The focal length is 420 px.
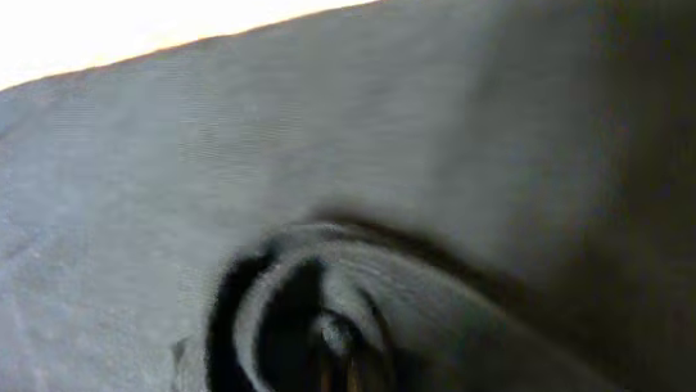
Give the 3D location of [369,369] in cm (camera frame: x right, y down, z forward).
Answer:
(0.4, 3.1, 7.4)

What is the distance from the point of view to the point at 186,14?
0.11 metres

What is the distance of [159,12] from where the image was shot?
109mm

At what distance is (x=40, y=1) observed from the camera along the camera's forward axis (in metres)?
0.13

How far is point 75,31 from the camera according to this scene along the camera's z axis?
0.13 metres

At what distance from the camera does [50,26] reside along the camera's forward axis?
0.13m

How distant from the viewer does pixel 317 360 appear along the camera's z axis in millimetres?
77

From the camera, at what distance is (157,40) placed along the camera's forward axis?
0.369 ft

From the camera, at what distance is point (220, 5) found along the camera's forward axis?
0.330ft

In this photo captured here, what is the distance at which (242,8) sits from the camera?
0.323 ft
